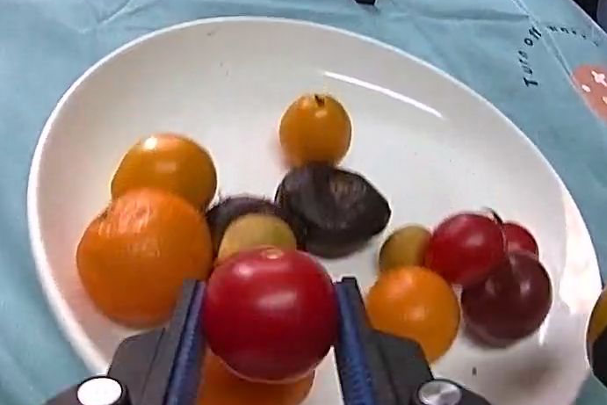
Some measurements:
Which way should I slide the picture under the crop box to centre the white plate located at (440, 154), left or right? left
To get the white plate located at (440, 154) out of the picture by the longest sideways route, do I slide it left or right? left
